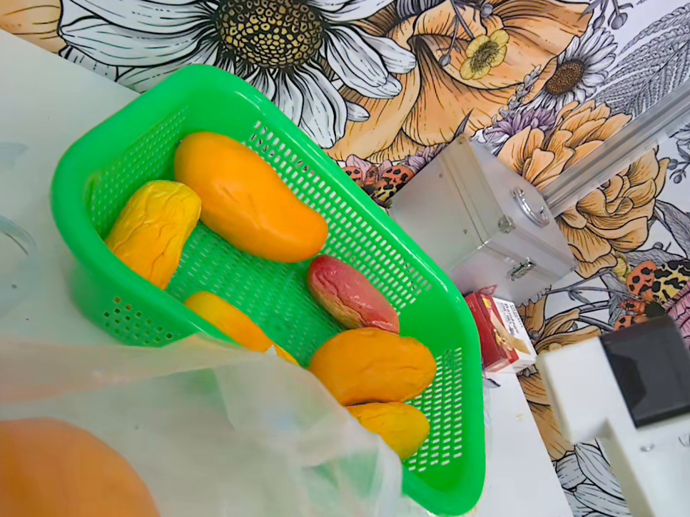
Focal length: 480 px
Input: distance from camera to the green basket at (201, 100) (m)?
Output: about 0.406 m
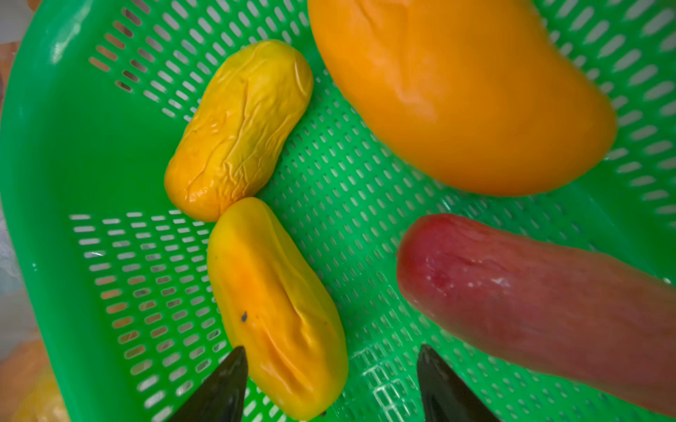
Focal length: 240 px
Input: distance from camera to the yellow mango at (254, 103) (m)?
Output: about 0.139 m
